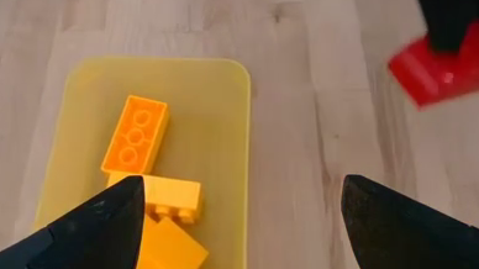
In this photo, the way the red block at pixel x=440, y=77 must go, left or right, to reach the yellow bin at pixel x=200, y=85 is left.
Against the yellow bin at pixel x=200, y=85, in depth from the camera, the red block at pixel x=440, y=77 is closer.
